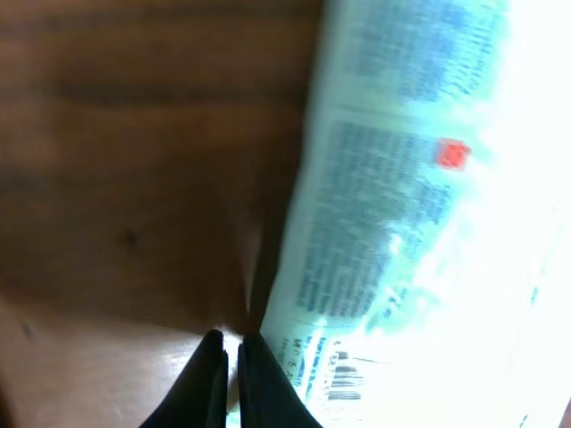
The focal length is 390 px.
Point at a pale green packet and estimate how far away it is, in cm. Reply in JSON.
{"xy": [405, 316], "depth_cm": 9.7}
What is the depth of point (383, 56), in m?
0.08
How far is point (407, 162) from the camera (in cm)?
8.8
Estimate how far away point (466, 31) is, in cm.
8.2
